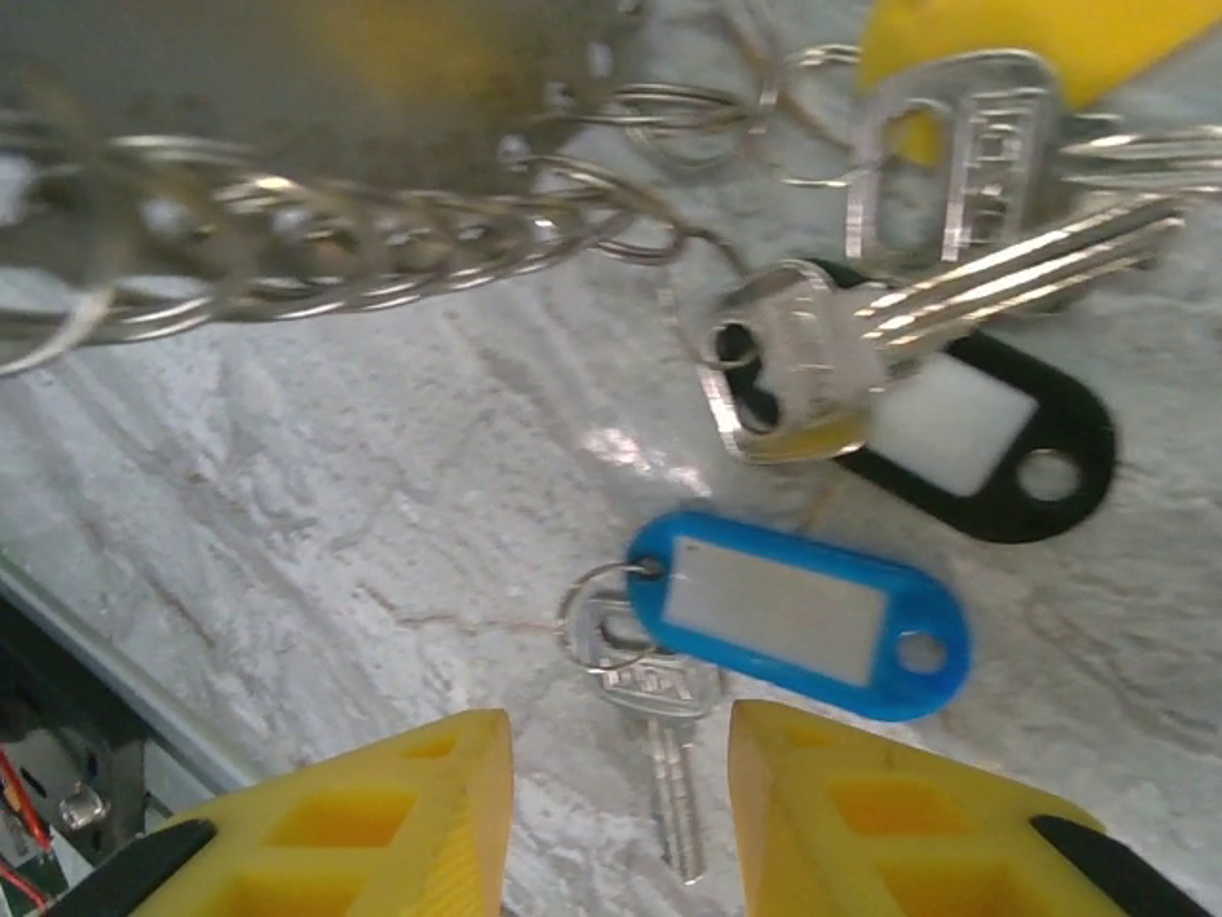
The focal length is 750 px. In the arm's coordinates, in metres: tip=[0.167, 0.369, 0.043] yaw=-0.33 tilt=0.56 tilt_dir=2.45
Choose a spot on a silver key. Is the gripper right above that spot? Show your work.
Silver key: pixel (663, 692)
Spot straight below the gripper: (695, 663)
Error right in the image ≈ -0.008 m
Error up in the image ≈ -0.009 m
Image right, in the arm's axes = (cos(yaw), sin(yaw)) = (cos(-0.33), sin(-0.33)) = (0.946, -0.324)
Image up, in the arm's axes = (-sin(yaw), cos(yaw)) = (0.324, 0.946)
Move = error right · image right + error up · image up = -0.008 · (0.946, -0.324) + (-0.009) · (0.324, 0.946) = (-0.010, -0.006) m
Goal = tip + move = (0.167, 0.369) + (-0.010, -0.006) = (0.157, 0.363) m
Length of the move = √((-0.010)² + (-0.006)²) = 0.012 m
Lined up (within 0.02 m)? 0.012 < 0.02, so yes
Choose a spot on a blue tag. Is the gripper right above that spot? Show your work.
Blue tag: pixel (860, 631)
Spot straight below the gripper: (695, 663)
Error right in the image ≈ 0.023 m
Error up in the image ≈ 0.010 m
Image right, in the arm's axes = (cos(yaw), sin(yaw)) = (cos(-0.33), sin(-0.33)) = (0.946, -0.324)
Image up, in the arm's axes = (-sin(yaw), cos(yaw)) = (0.324, 0.946)
Move = error right · image right + error up · image up = 0.023 · (0.946, -0.324) + 0.010 · (0.324, 0.946) = (0.025, 0.002) m
Goal = tip + move = (0.167, 0.369) + (0.025, 0.002) = (0.192, 0.371) m
Length of the move = √(0.025² + 0.002²) = 0.025 m
Lined up (within 0.02 m)? 0.025 ≥ 0.02, so no
